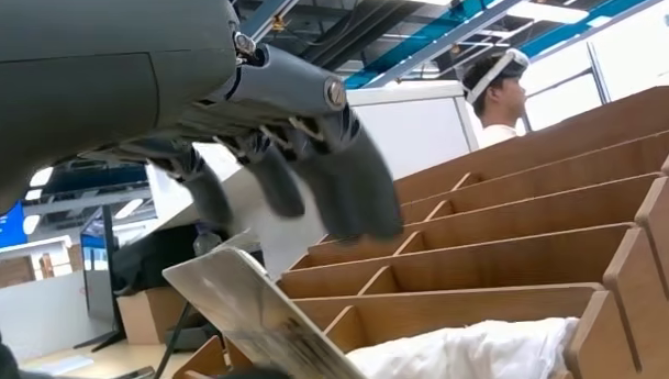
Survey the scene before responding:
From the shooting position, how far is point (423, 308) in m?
0.156

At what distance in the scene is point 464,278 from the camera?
169mm

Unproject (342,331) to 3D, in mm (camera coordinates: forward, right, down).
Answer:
(179, 3, 54)

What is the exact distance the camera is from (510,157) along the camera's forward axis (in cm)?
22.5

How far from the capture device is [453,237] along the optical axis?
199mm

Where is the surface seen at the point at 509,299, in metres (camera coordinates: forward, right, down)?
(0.131, 0.047, 0.030)

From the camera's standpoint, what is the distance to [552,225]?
0.166 meters

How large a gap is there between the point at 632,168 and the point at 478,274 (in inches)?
2.43

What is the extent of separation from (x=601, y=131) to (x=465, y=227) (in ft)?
0.213

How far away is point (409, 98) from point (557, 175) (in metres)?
0.309

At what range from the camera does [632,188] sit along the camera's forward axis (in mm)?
146

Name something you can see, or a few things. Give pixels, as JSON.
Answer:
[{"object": "pale card", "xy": [281, 337]}, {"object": "white wad", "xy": [468, 375]}]

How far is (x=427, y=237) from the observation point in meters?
0.209

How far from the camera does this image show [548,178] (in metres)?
0.189
